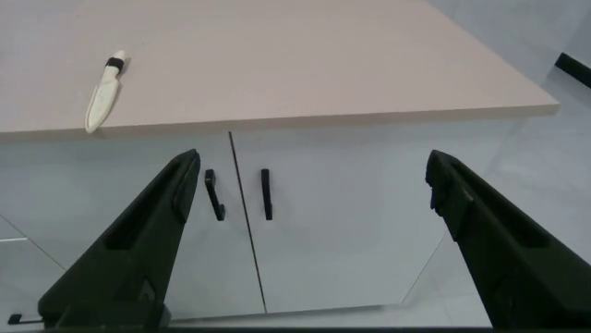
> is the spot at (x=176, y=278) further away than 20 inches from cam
yes
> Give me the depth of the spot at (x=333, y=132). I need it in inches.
Looks like 15.8 inches.
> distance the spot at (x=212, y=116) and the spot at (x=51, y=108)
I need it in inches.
Approximately 8.3 inches.
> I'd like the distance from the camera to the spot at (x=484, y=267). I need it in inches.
The spot at (x=484, y=267) sits about 3.4 inches away.
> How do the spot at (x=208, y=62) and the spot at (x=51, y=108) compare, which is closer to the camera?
The spot at (x=51, y=108) is in front.
